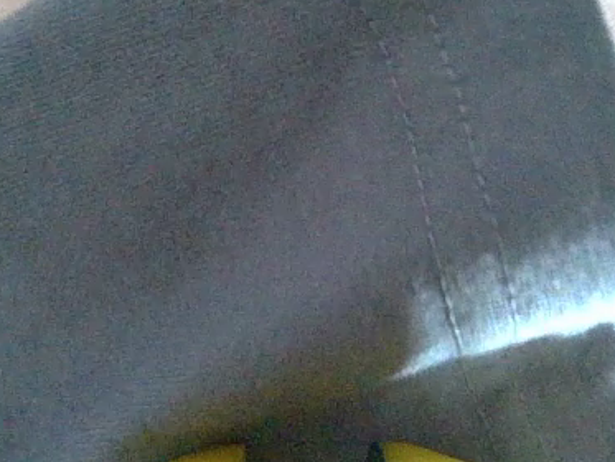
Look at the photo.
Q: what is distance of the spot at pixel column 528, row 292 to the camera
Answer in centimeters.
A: 7.9
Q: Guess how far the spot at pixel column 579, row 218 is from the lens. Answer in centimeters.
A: 7.7
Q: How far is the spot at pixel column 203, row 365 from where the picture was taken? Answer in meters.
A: 0.084
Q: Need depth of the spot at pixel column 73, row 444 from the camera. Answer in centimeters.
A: 9.0
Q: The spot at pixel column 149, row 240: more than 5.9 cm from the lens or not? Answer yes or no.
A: yes
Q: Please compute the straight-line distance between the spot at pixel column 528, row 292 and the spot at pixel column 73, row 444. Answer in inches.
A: 2.5
